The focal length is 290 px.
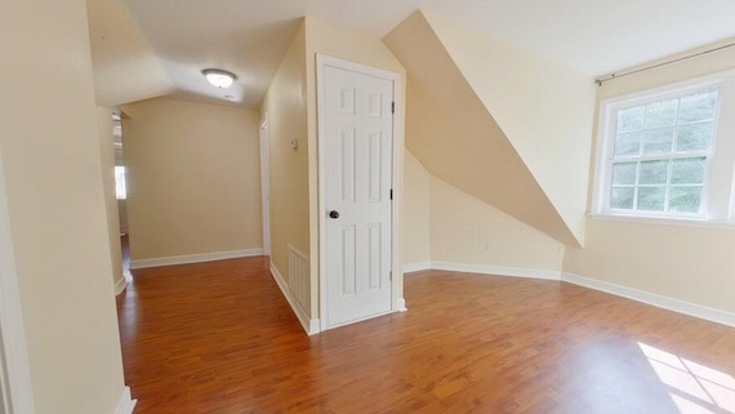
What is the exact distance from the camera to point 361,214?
245cm

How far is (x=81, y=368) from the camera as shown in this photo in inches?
42.3

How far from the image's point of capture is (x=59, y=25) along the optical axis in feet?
3.57

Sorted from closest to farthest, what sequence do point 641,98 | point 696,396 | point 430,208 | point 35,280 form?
point 35,280, point 696,396, point 641,98, point 430,208

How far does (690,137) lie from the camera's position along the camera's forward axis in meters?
2.72

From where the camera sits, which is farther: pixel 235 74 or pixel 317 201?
pixel 235 74

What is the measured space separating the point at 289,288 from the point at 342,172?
4.49 ft

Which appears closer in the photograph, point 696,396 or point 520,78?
point 696,396

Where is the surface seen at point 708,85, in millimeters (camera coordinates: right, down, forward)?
(2979, -1054, 2597)

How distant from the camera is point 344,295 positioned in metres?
2.39

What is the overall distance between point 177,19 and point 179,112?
7.96 ft

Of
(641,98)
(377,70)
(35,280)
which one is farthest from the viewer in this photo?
(641,98)

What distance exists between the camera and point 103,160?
2.91 meters

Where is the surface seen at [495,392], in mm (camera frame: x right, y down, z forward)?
(734, 1067, 1618)

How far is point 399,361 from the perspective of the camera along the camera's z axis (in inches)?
75.1

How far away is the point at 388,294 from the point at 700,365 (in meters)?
2.14

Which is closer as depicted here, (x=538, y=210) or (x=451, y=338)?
(x=451, y=338)

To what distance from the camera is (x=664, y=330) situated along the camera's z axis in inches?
92.6

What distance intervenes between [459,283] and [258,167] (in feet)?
11.7

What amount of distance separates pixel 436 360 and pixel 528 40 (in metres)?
2.64

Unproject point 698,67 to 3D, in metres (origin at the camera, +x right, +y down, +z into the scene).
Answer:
(2.91, -1.22, 2.62)

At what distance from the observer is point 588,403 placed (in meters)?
1.55

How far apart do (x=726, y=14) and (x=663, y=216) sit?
1670 millimetres
